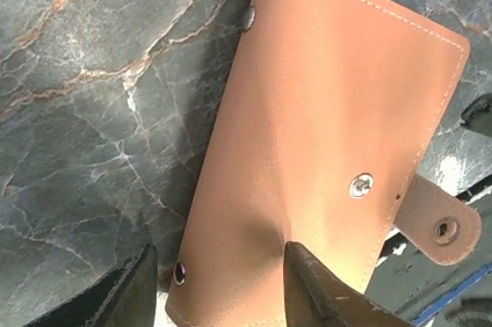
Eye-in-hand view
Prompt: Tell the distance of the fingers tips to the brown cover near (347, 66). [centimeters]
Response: The brown cover near (347, 66) is 6 cm away.

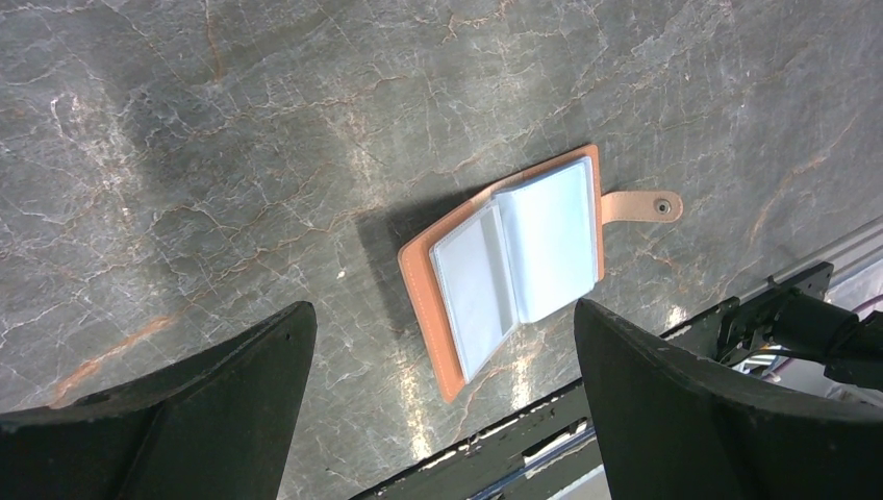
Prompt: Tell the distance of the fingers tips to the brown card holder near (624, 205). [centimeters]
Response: The brown card holder near (624, 205) is 21 cm away.

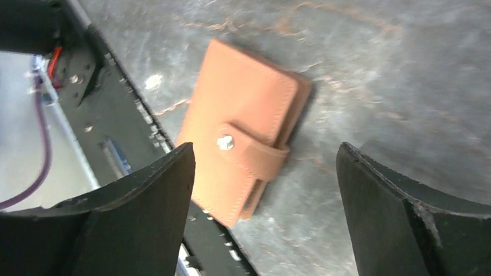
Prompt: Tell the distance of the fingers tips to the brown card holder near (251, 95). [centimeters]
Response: The brown card holder near (251, 95) is 4 cm away.

